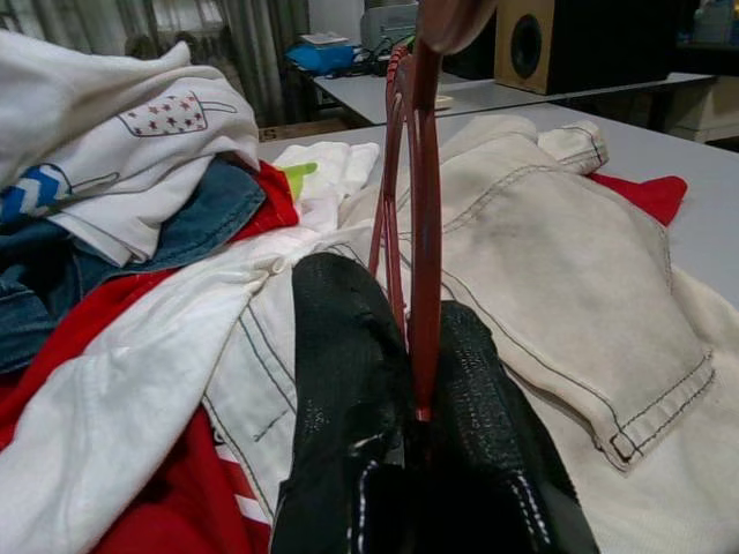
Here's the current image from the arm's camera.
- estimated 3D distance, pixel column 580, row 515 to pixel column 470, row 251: 0.19 m.
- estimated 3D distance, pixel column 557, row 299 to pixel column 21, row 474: 0.21 m.
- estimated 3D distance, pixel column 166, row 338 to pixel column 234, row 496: 0.07 m.
